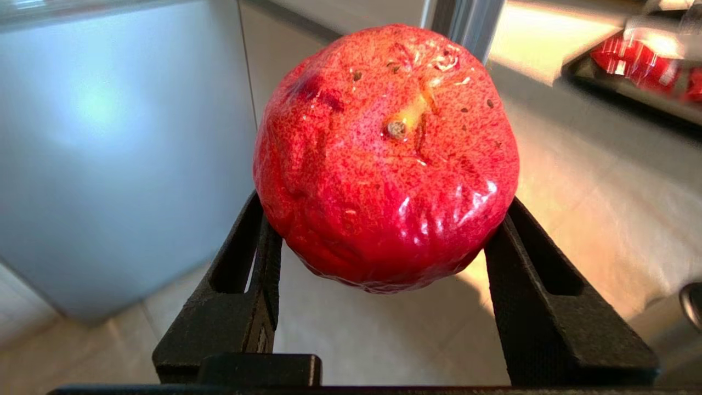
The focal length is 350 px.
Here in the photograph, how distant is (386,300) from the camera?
1.104 meters

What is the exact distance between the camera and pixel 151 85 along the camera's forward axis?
725mm

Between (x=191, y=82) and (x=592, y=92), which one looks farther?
(x=191, y=82)

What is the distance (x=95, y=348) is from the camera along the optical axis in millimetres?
958

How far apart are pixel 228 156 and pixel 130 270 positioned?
405 mm

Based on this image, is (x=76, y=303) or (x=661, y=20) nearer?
(x=661, y=20)

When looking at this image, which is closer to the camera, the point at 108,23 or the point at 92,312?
the point at 108,23

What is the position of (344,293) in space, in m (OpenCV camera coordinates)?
(-0.020, 0.311, 1.113)

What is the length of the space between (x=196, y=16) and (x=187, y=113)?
0.207 metres

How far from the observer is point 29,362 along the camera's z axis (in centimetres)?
92.8

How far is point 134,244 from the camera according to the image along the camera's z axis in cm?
91.6

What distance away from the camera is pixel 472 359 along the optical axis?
39.53 inches

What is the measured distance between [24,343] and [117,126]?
710 mm

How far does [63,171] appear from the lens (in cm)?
70.6

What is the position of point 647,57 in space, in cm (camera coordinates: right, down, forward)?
(32.1, -14.6, 38.6)

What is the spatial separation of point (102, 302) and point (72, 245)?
0.776ft

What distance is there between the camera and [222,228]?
1.098 m
